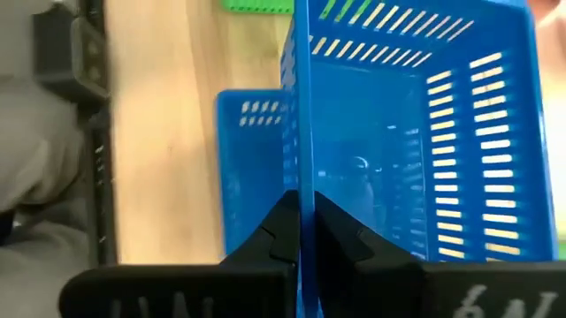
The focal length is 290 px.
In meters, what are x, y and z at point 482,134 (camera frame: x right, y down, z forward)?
(0.109, -0.014, 0.154)

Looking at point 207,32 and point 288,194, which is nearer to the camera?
point 288,194

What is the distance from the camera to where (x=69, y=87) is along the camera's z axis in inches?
7.22

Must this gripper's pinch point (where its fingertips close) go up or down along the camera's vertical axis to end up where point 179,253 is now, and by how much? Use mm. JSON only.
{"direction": "down", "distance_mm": 53}

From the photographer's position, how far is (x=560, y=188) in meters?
0.30

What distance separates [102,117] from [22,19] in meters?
0.10

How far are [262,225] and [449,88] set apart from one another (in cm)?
15.3

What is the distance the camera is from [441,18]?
0.15 metres

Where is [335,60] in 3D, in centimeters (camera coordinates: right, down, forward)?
(3.3, -5.9, 17.2)

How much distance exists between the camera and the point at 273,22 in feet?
0.85

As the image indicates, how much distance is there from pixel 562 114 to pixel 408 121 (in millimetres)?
263

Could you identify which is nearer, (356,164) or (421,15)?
(421,15)

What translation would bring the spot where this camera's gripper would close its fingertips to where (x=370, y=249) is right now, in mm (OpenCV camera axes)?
(9, 1, -46)

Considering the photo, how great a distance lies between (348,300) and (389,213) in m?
0.12

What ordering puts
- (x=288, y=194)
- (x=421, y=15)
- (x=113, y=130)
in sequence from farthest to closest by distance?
(x=113, y=130) → (x=421, y=15) → (x=288, y=194)

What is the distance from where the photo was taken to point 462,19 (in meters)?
0.15

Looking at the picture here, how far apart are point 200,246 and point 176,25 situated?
18.4 cm

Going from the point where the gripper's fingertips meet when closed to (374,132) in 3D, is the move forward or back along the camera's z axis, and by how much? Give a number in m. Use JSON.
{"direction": "forward", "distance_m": 0.067}

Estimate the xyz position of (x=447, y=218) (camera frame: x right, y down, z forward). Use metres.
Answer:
(0.099, 0.035, 0.169)

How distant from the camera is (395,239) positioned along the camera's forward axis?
17.4cm

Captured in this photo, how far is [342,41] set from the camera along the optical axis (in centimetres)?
15.8

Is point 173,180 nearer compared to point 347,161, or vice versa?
point 347,161

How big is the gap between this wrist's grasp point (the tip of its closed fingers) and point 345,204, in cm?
6.5

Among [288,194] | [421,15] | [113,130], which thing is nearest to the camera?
[288,194]

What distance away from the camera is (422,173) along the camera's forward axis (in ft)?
0.59

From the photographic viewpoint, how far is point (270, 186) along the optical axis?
229mm

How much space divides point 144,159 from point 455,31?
224mm
